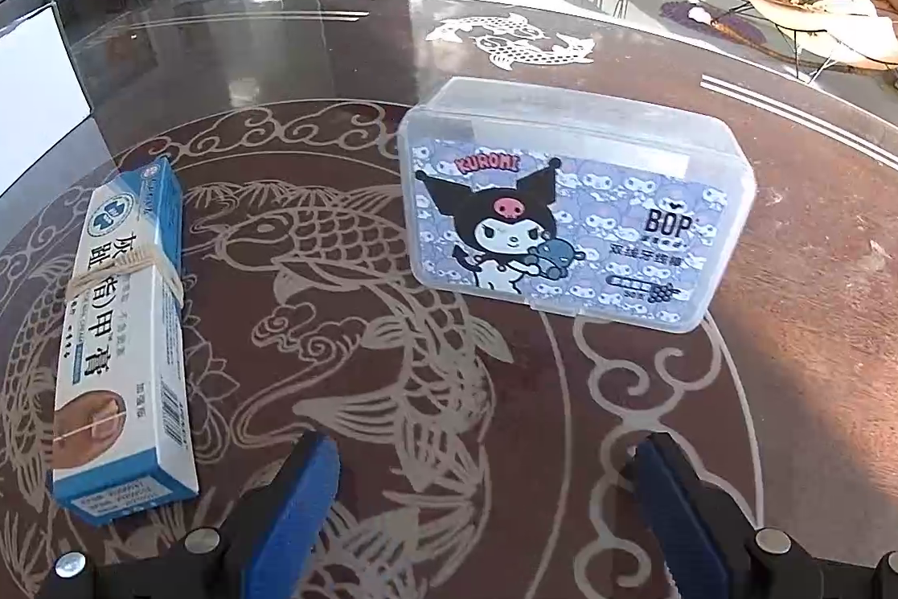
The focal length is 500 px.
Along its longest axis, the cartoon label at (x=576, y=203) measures 8 centimetres.
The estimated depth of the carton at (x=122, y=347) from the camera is 12 centimetres.
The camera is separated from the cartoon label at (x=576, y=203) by 12 centimetres.
